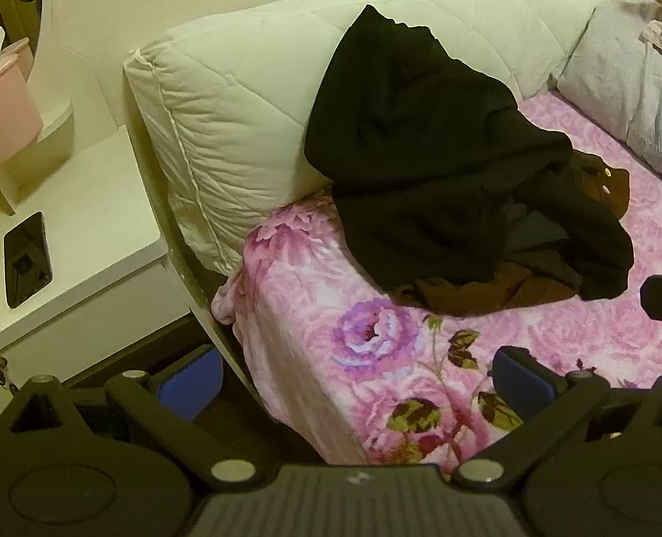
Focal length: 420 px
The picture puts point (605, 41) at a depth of 54.9 centimetres.
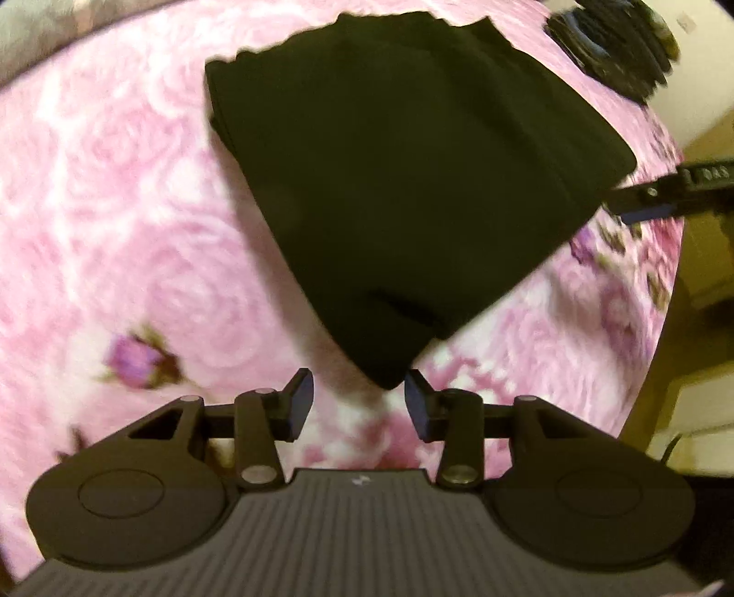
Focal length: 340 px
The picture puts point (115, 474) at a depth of 4.9 centimetres.
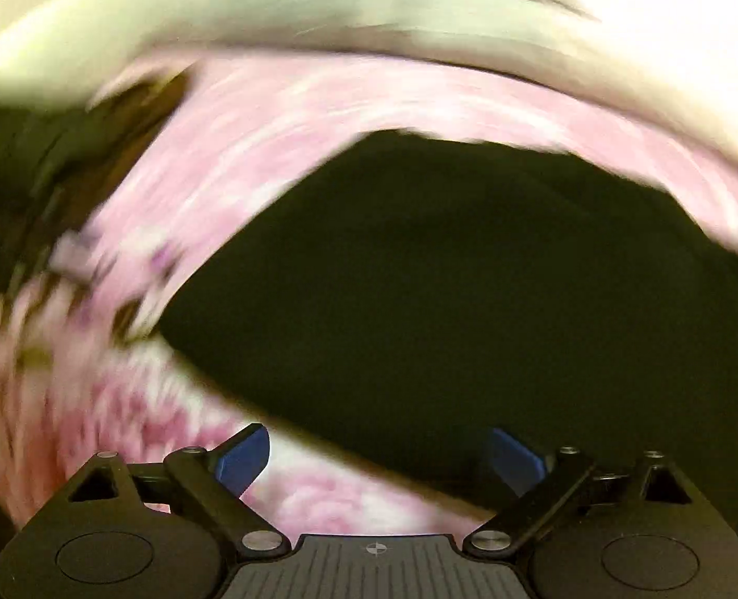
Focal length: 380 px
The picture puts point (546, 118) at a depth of 44.8 centimetres.
